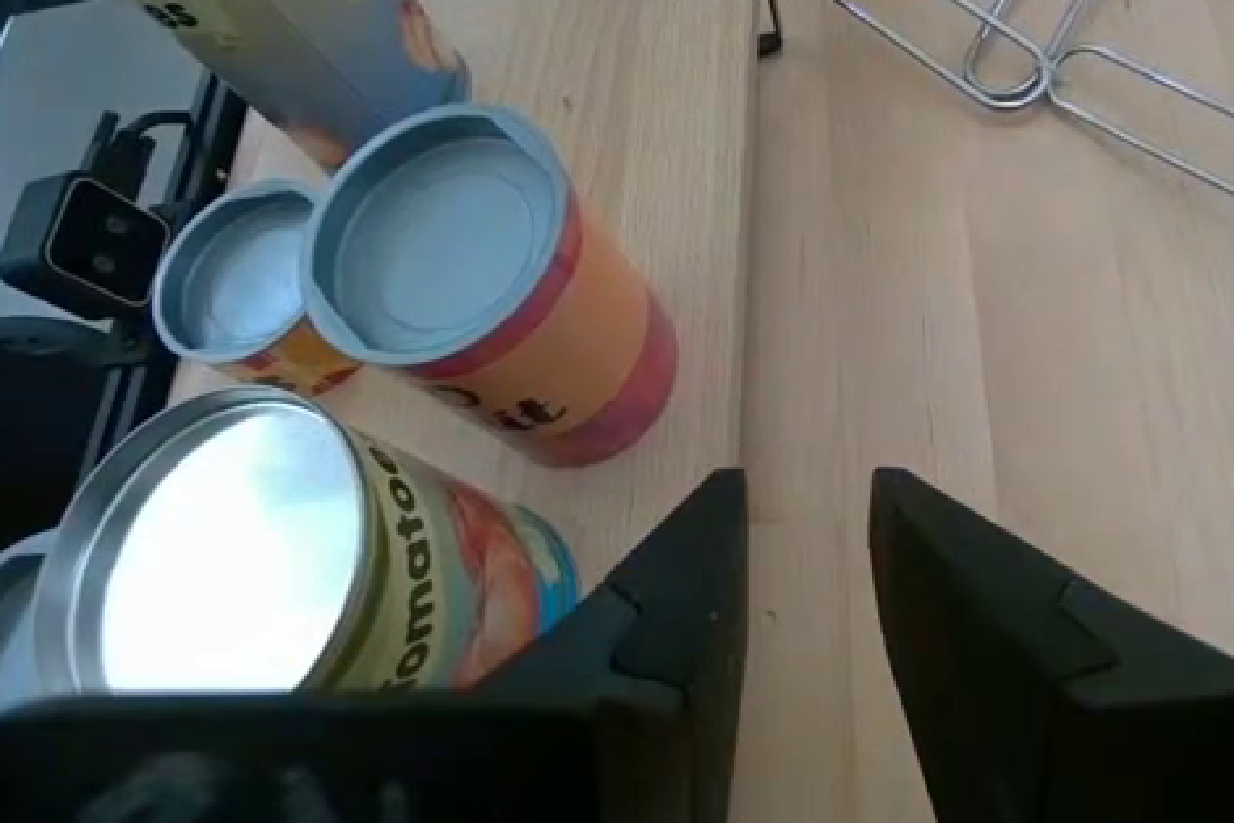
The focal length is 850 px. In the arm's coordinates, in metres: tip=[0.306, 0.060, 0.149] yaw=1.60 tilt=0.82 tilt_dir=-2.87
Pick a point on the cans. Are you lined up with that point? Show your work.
Cans: pixel (470, 279)
Going straight down, the gripper lands at: (914, 651)
Error right in the picture ~ -0.079 m
Error up in the picture ~ 0.064 m
Picture right, in the arm's axes = (cos(yaw), sin(yaw)) = (cos(1.60), sin(1.60)) = (-0.029, 1.000)
Picture up, in the arm's axes = (-sin(yaw), cos(yaw)) = (-1.000, -0.029)
Move = error right * picture right + error up * picture up = -0.079 * (-0.029, 1.000) + 0.064 * (-1.000, -0.029) = (-0.062, -0.081) m
Goal = tip + move = (0.306, 0.060) + (-0.062, -0.081) = (0.244, -0.021) m
Length of the move = sqrt((-0.062)**2 + (-0.081)**2) = 0.102 m
Lined up (within 0.02 m)? 0.102 >= 0.02, so no
